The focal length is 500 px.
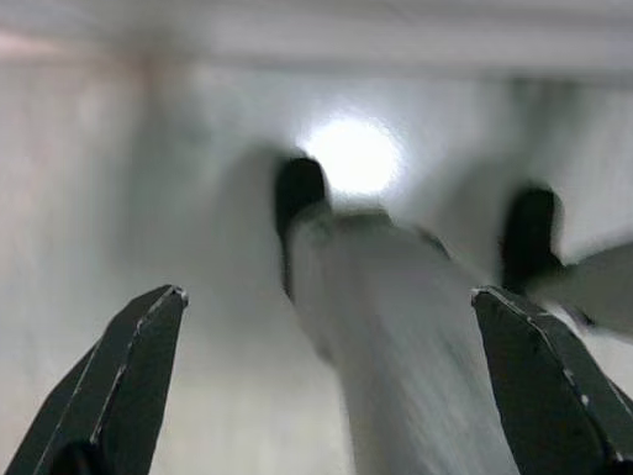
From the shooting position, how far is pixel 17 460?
0.215 feet

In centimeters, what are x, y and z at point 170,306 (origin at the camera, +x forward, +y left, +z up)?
(10.4, 3.0, -1.4)

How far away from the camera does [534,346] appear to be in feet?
0.299

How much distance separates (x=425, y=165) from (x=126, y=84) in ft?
1.247

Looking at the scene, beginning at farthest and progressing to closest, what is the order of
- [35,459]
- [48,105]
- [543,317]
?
[48,105] > [543,317] > [35,459]

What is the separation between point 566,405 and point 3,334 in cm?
69.4

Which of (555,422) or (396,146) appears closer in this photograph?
(555,422)

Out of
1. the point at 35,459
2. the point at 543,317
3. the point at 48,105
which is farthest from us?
the point at 48,105

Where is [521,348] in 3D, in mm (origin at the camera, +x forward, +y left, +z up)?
(95, -38, -20)

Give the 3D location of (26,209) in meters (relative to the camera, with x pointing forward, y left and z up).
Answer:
(0.585, 0.347, 0.034)

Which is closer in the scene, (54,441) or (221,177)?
(54,441)

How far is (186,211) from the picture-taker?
23.97 inches

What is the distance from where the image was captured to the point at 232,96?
593 mm

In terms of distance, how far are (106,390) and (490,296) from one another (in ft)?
0.258

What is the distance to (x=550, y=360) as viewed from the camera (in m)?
0.085

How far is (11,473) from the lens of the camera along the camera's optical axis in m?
0.064

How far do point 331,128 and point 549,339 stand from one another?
554mm

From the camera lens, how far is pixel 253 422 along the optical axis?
2.267 ft

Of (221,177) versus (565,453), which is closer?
(565,453)

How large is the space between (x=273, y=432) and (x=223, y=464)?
80mm

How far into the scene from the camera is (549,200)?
0.633 metres

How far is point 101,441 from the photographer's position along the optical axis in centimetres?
7.0

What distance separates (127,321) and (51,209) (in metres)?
0.580
